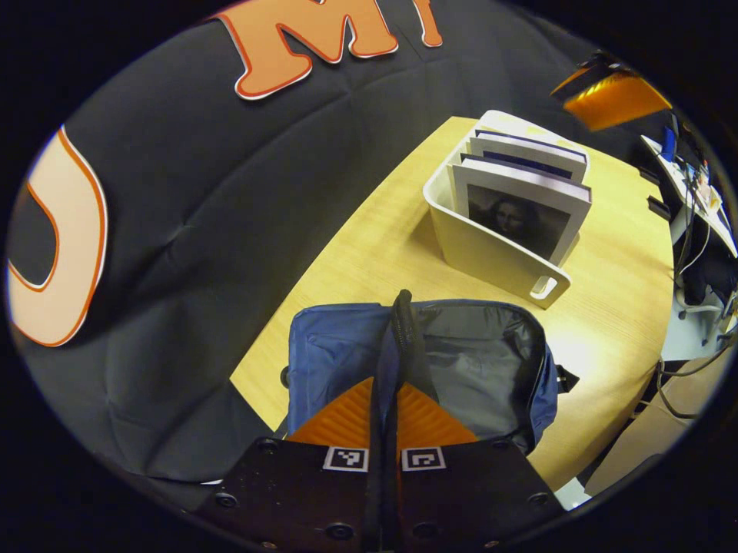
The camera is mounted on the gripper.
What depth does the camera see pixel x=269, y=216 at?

Depth: 35.2 cm.

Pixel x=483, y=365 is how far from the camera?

I'd estimate 30.7 cm.

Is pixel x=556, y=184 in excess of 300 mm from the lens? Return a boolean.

false

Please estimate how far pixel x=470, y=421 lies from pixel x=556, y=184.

Roughly 35.6 cm.

